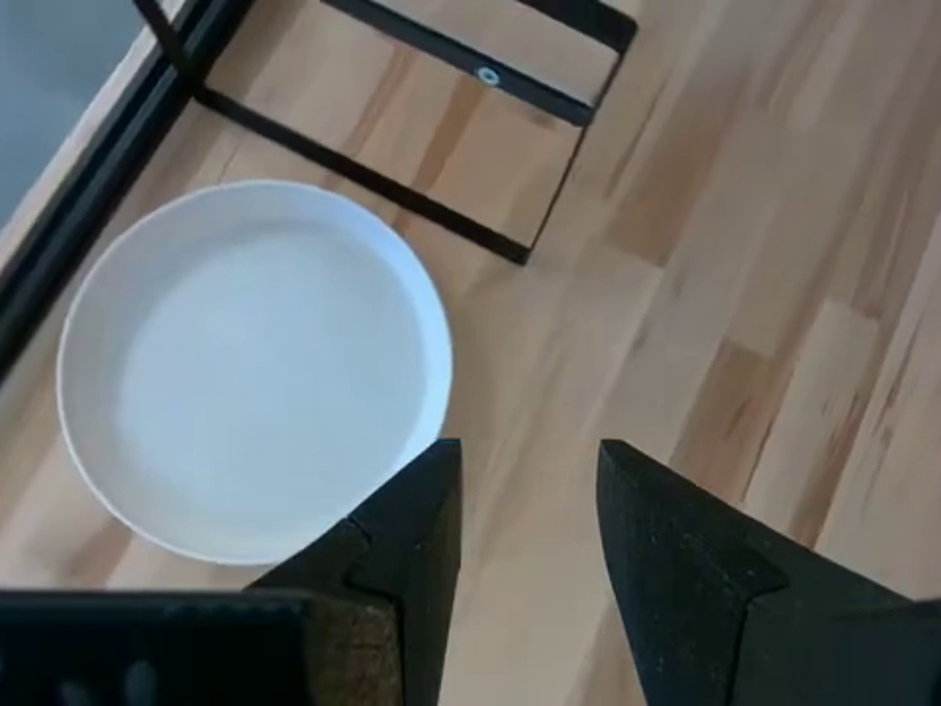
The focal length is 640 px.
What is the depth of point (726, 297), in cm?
35.3
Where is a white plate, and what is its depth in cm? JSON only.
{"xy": [253, 375], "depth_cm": 32.5}
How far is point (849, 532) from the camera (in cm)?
33.5
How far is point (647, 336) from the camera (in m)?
0.345
